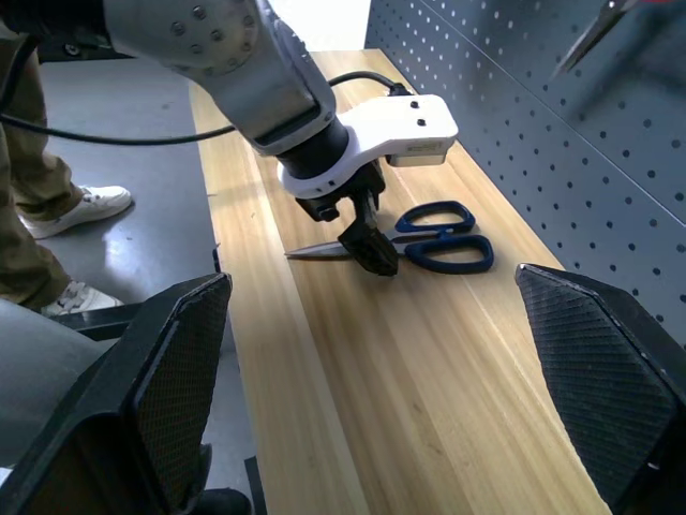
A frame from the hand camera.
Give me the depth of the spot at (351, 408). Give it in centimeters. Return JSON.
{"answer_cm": 26.9}
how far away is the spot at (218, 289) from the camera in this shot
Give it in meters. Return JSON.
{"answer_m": 0.094}
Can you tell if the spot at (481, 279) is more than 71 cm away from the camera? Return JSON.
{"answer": false}
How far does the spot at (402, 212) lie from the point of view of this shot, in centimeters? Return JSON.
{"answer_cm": 39.9}
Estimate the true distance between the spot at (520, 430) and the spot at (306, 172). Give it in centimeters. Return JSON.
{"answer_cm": 21.8}
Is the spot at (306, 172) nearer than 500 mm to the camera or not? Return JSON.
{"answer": true}
